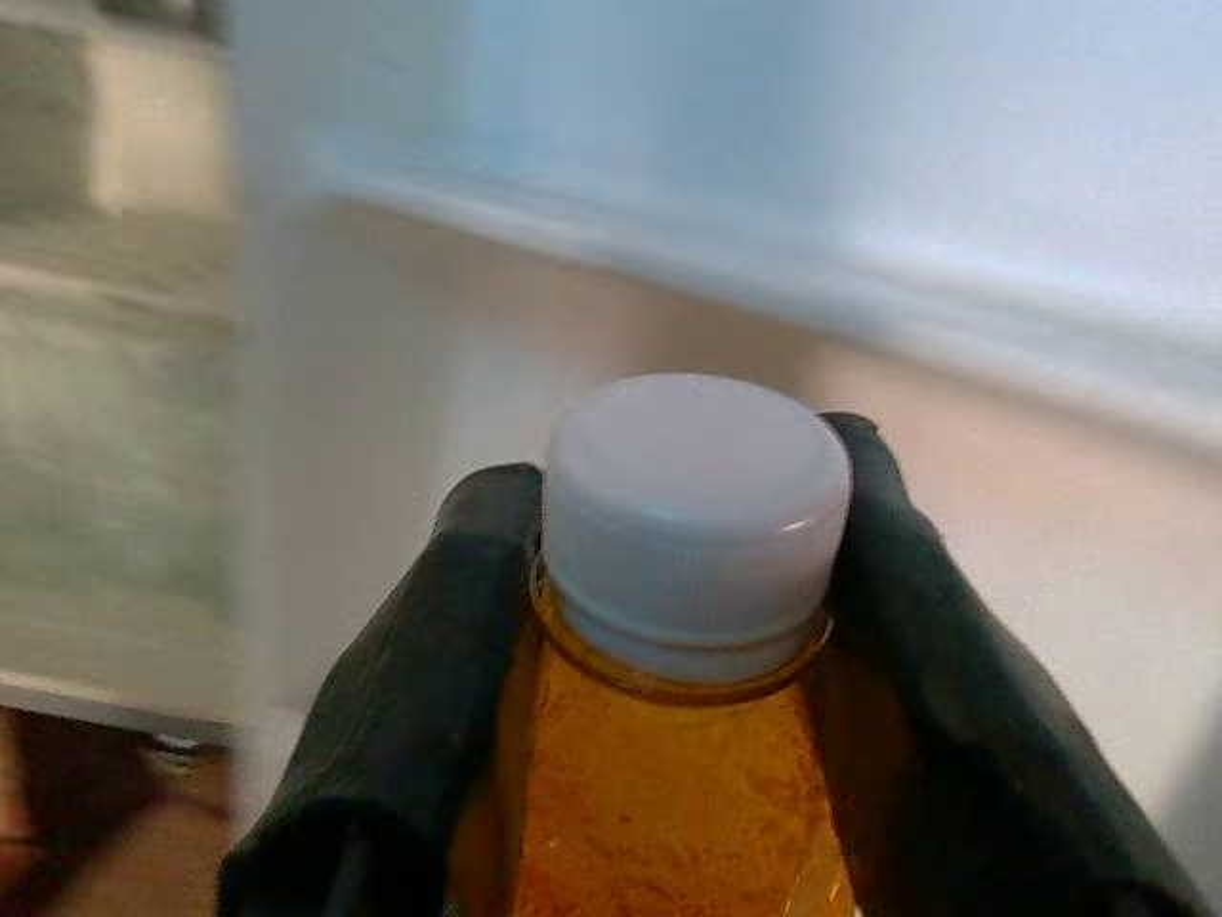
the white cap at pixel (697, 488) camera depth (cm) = 6
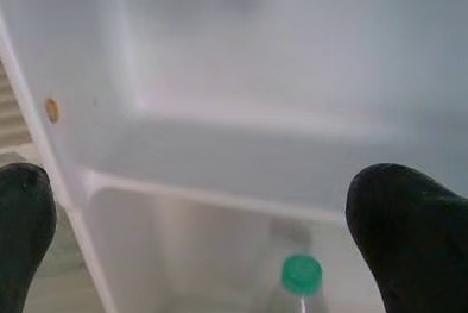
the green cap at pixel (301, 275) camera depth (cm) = 35
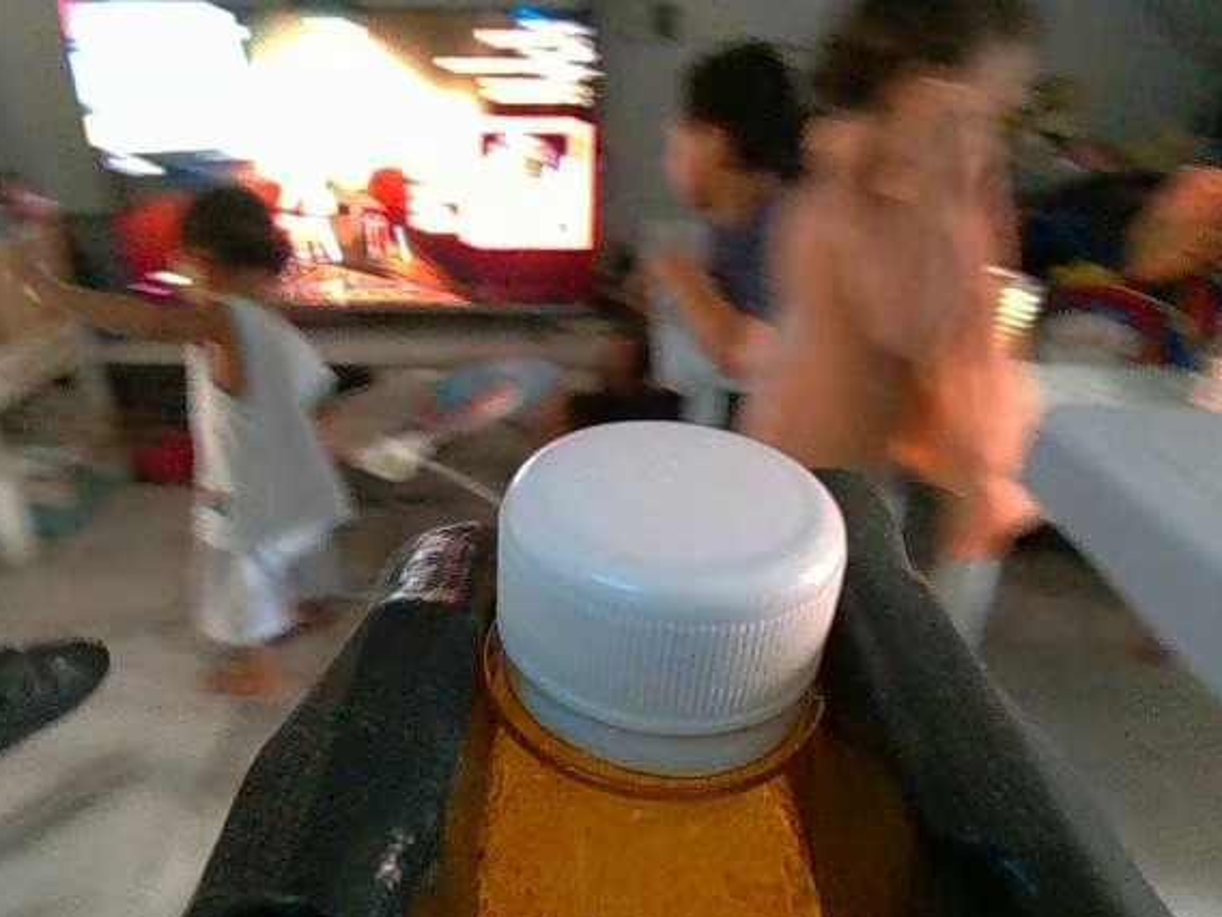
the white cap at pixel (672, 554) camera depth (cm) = 6
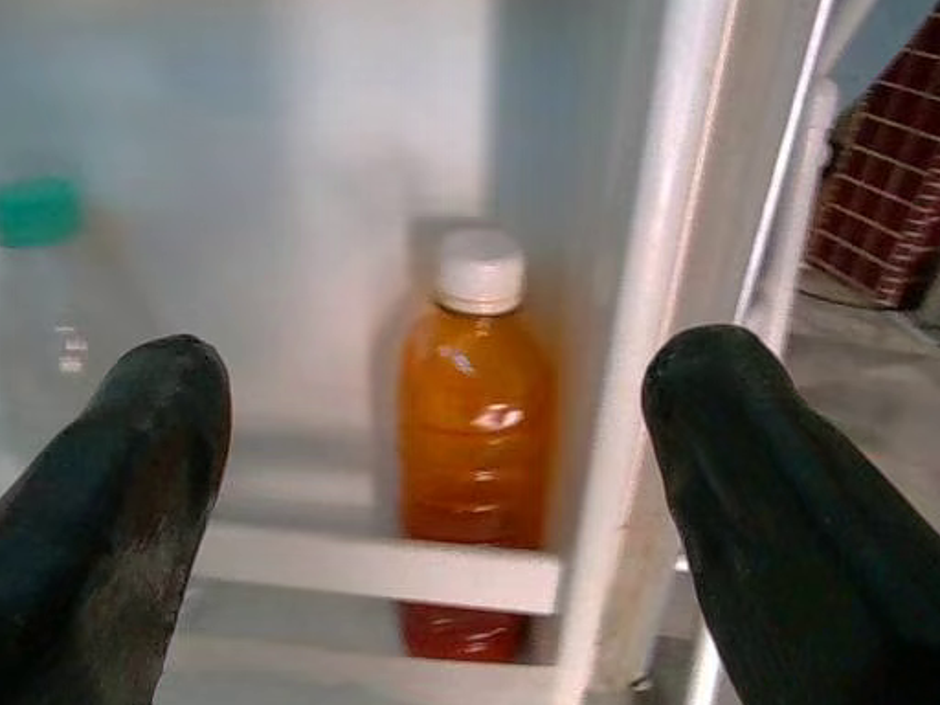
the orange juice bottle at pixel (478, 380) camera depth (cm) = 24
